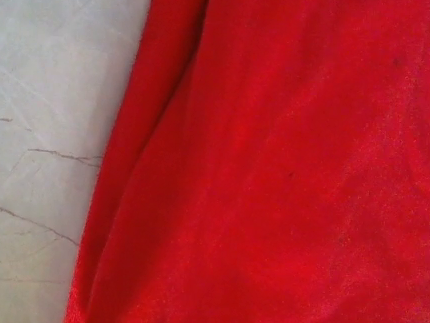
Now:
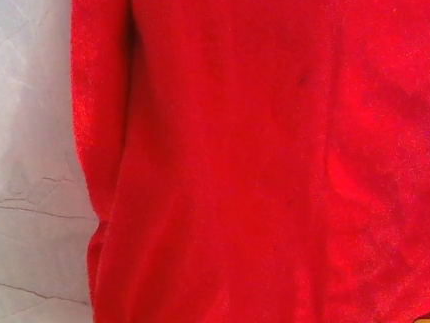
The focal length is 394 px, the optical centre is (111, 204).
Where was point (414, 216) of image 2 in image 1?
out of view
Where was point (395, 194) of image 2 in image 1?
out of view
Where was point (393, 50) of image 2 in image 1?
out of view
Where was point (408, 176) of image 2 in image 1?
out of view
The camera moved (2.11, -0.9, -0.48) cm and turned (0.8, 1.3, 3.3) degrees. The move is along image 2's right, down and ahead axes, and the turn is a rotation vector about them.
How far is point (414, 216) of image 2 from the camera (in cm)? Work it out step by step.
Same point in image 1: out of view, so can't triangulate
Depth by eye ≈ 19.4 cm
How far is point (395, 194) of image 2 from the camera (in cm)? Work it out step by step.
Same point in image 1: out of view, so can't triangulate
Depth by eye ≈ 18.2 cm
